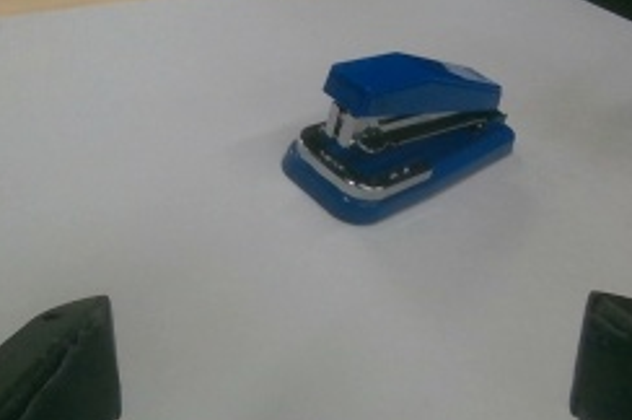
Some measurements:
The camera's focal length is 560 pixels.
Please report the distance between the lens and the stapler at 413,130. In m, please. 0.260 m
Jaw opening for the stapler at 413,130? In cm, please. 6.7 cm
